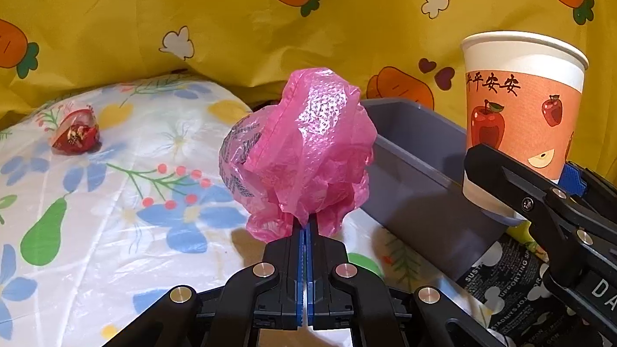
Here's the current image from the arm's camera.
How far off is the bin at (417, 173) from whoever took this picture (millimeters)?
220 millimeters
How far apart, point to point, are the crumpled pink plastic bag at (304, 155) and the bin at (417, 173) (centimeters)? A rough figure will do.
16 centimeters
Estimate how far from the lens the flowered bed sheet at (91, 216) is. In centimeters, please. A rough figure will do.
19 centimeters
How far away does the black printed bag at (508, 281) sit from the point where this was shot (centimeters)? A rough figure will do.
33 centimeters
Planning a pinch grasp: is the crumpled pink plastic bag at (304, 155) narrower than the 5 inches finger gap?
Yes
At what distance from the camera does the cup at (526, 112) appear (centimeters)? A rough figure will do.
8 centimeters
